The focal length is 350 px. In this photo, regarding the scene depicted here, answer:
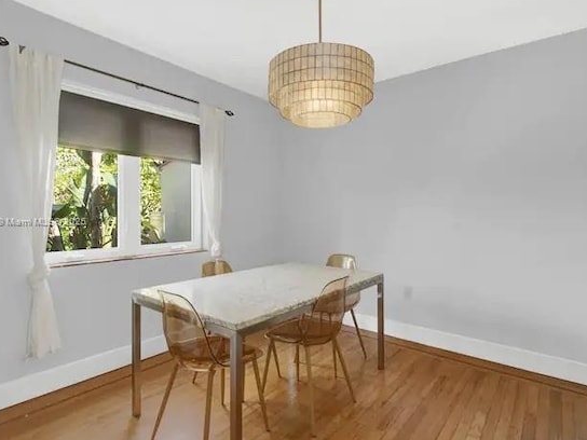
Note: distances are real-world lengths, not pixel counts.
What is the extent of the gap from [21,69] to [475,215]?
348 cm

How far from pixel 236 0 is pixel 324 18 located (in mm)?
607

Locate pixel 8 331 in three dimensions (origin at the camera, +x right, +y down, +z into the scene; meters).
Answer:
(-1.79, 0.70, 2.15)

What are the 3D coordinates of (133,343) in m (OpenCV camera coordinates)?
(-0.96, 0.74, 2.07)

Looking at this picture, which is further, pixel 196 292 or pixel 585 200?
pixel 585 200

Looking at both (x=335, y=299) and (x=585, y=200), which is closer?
(x=335, y=299)

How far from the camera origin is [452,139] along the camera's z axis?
3.13 metres

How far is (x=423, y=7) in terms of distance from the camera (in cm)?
231

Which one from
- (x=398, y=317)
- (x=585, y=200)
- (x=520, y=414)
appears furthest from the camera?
(x=398, y=317)

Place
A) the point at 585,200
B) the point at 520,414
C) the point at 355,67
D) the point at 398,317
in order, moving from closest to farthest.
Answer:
the point at 355,67
the point at 520,414
the point at 585,200
the point at 398,317

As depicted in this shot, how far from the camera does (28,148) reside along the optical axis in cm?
219

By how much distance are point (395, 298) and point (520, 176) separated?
1.50 metres

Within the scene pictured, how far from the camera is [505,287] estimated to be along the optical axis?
2888mm

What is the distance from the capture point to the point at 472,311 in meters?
3.04

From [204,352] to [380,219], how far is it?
90.1 inches

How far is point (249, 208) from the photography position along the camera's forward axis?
388 cm

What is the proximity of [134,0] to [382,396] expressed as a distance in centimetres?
304

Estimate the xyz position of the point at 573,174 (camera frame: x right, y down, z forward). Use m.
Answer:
(2.03, -0.33, 2.61)

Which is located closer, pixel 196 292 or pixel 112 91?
pixel 196 292

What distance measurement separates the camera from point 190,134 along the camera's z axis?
10.7ft

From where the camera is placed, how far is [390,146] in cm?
347

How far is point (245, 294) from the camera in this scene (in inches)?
82.1

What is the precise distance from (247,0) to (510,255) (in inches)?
106
